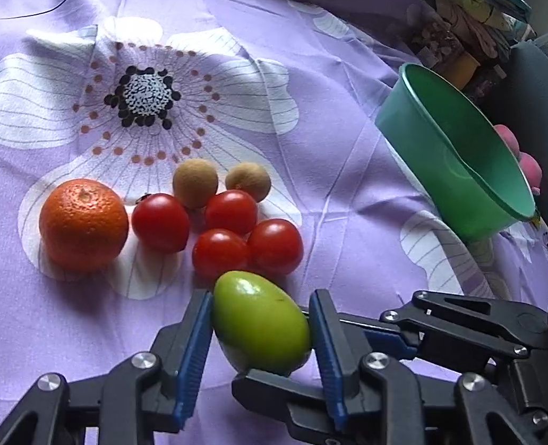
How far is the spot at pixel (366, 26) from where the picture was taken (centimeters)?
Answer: 56.9 cm
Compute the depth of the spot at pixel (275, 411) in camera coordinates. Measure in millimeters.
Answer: 94 mm
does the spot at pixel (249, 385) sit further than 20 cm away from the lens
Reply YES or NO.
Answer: NO
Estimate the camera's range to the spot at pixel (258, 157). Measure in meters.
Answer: 0.219 m
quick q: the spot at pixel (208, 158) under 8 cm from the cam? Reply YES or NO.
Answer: NO
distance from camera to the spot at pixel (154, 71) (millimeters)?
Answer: 194 mm
